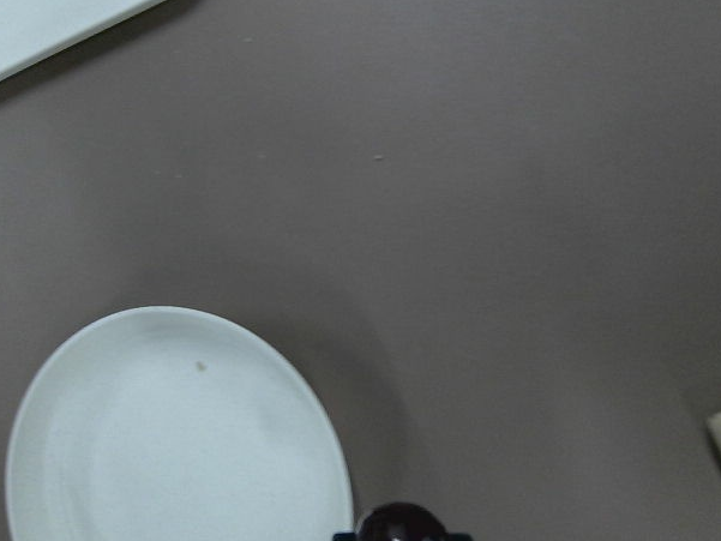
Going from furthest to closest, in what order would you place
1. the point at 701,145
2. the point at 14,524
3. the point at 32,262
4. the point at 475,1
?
the point at 32,262 > the point at 14,524 > the point at 475,1 > the point at 701,145

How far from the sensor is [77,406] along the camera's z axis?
32.0 cm

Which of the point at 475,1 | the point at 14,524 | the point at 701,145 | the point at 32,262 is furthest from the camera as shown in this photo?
the point at 32,262

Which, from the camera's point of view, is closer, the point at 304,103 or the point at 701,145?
the point at 701,145

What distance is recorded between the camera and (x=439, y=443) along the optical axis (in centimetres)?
28.3

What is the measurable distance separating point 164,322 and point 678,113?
0.277 metres

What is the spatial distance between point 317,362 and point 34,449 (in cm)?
17.1

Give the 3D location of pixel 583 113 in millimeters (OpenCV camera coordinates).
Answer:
(110, -78, 274)

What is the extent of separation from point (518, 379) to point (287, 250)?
0.139 metres

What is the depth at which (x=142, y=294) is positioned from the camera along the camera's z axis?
0.325 metres

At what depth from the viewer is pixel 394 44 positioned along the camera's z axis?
29.7cm

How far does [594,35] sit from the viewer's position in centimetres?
27.4

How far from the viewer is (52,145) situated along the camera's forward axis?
1.128ft

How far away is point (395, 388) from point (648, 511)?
0.424 feet

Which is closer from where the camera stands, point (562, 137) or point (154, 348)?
point (562, 137)

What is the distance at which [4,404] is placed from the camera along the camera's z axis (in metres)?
0.344

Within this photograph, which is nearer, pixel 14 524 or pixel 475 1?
pixel 475 1

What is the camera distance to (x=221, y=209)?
31.6 centimetres

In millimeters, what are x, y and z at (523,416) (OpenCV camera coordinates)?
(80, 72, 274)

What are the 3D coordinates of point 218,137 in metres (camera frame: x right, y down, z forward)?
(-0.082, -0.077, 0.318)

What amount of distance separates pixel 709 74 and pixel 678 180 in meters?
0.052

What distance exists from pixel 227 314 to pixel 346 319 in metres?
0.069

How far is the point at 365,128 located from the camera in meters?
0.299
